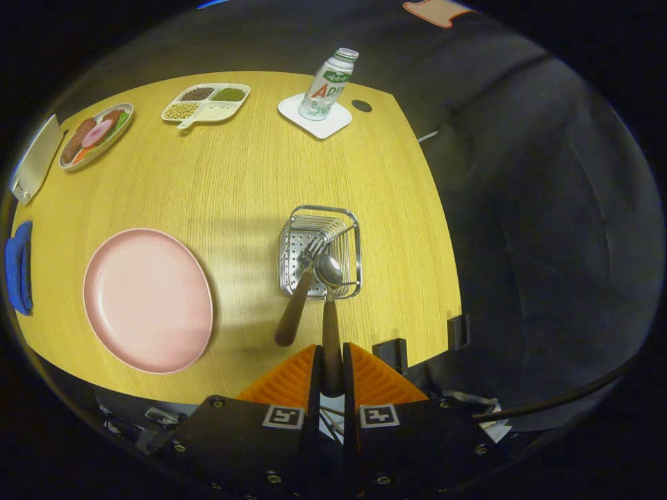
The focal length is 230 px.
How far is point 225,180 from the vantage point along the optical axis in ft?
1.033

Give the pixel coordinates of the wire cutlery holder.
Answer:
[320, 250]

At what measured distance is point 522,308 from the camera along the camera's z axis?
56.1 centimetres

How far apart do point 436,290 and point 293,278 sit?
0.280m

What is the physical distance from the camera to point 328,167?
1.288 ft

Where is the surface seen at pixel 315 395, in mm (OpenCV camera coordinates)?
(-8, 71, 79)

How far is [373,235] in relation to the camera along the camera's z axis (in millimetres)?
384

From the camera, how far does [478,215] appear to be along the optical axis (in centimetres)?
65.5

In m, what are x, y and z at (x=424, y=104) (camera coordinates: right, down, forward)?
(0.305, -0.576, 0.578)

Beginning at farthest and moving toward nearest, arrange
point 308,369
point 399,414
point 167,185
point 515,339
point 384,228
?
point 515,339, point 384,228, point 167,185, point 308,369, point 399,414

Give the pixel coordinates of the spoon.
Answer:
[329, 305]

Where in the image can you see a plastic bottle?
(328, 83)

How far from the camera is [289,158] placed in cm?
36.9

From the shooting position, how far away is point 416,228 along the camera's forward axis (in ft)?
1.400

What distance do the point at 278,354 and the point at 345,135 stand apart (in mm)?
485

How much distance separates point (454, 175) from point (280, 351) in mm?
794

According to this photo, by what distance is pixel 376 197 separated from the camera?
41.3cm

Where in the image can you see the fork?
(300, 288)

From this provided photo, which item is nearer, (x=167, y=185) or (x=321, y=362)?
(x=321, y=362)

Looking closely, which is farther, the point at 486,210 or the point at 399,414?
the point at 486,210

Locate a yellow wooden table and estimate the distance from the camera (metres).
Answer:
(247,180), 0.329 metres

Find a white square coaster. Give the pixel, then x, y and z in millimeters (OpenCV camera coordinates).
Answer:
(331,123), at (-6, -310, 418)

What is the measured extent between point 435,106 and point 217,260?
82.6 cm
